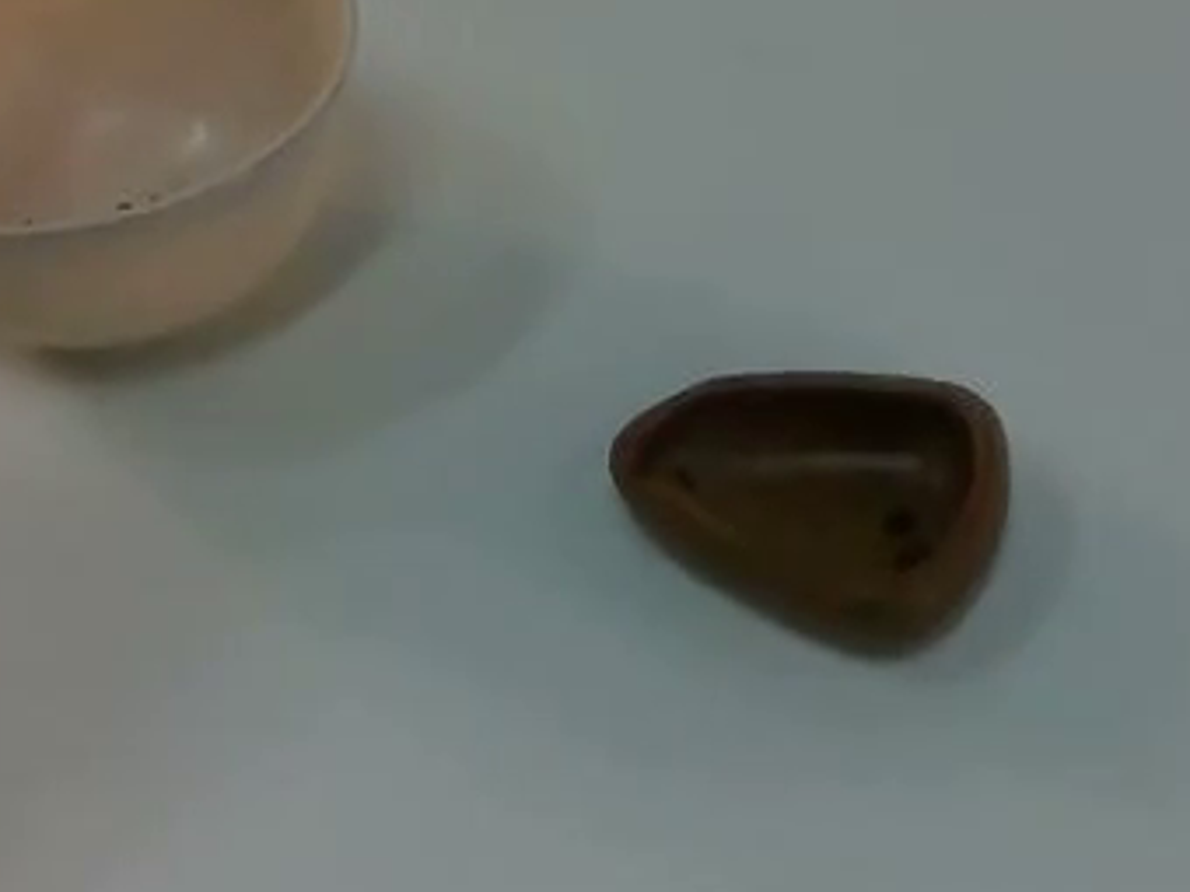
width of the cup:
8.9 centimetres
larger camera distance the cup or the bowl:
the bowl
